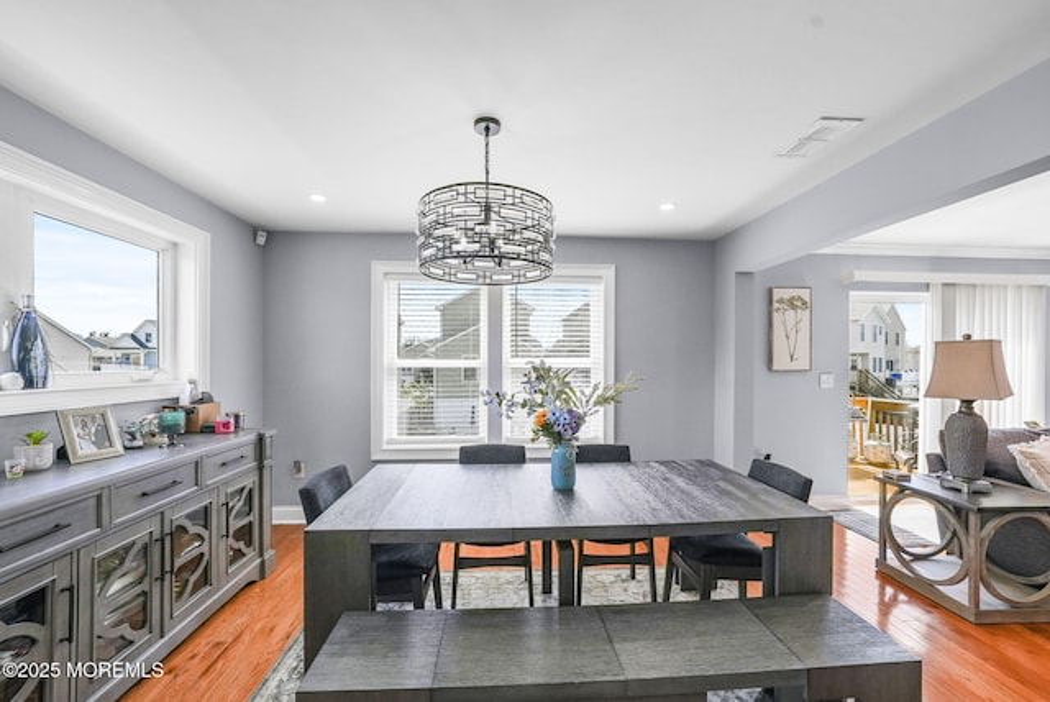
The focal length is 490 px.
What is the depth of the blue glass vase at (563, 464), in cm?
232.8
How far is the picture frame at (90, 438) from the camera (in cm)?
223.6
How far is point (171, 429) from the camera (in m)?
2.721
